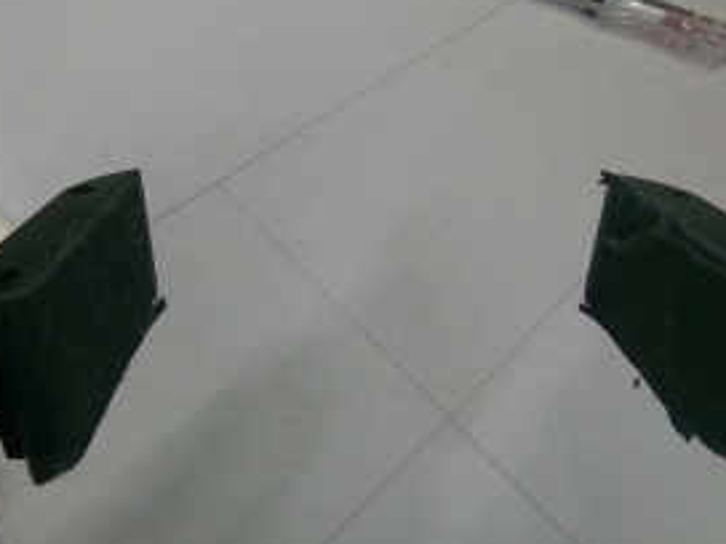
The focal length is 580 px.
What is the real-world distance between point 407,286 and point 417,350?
0.73 inches

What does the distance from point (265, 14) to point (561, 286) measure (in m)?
0.140

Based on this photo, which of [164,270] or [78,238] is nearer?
[78,238]

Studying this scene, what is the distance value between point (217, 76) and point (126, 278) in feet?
0.387

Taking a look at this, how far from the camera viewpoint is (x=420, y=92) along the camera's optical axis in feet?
0.648

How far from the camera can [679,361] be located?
8.3cm

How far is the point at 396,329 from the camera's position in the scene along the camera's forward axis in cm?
15.3

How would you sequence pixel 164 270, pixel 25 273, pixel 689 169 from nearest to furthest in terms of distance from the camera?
pixel 25 273, pixel 164 270, pixel 689 169

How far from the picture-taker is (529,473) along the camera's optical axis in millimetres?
140

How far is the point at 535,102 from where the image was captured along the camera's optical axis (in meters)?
0.202

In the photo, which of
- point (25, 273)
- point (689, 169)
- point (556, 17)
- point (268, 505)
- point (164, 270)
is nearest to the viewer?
point (25, 273)

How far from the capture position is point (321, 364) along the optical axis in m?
0.146

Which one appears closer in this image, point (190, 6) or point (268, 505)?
point (268, 505)

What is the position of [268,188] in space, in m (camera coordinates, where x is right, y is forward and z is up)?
(-0.028, 0.170, 0.025)

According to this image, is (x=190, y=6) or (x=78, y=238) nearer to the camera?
(x=78, y=238)

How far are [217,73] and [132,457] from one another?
125 millimetres

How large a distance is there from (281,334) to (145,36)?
12.0 centimetres

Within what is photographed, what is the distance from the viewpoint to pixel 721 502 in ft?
0.470

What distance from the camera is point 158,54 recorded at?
19.0cm

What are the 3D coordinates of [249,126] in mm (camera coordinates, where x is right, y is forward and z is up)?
(-36, 180, 46)

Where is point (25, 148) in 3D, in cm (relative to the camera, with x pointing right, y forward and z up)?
(-10.0, 16.5, 3.7)

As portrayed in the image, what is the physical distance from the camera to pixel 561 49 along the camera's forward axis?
218 mm
